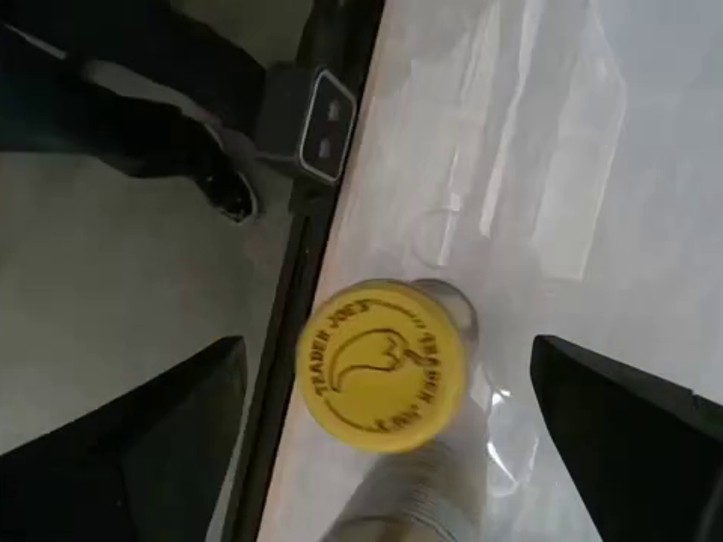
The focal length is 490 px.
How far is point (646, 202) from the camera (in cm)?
21.1
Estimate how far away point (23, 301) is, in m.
1.087
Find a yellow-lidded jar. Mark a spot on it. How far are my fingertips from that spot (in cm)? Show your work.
Where the fingertips would meet: at (394, 357), depth ≈ 10.9 cm
Yellow-lidded jar: at (381, 366), depth ≈ 13.4 cm
Ahead = object depth − fingertip depth = 13.4 − 10.9 = 2.5 cm
Right of the fingertips ≈ -0.1 cm
Down from the fingertips ≈ 0.7 cm
Distance = √(ahead² + right² + down²) = √(2.5² + (-0.1)² + 0.7²) = 2.6 cm
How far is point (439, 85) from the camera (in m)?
0.239
